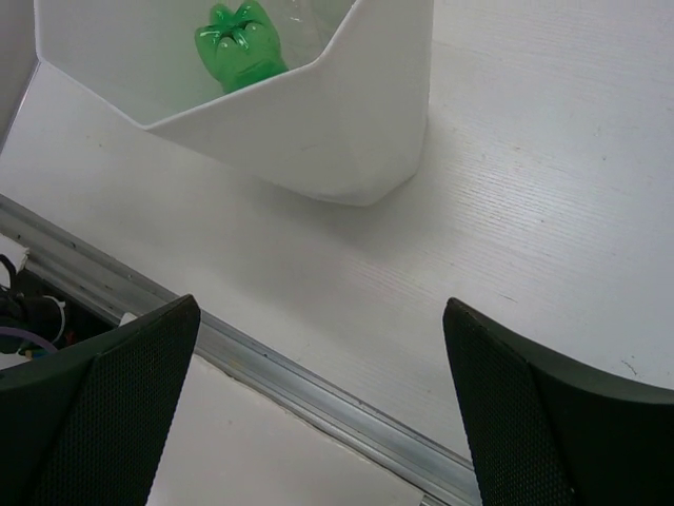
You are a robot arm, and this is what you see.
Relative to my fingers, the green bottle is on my left.
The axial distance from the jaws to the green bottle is 9.0 inches.
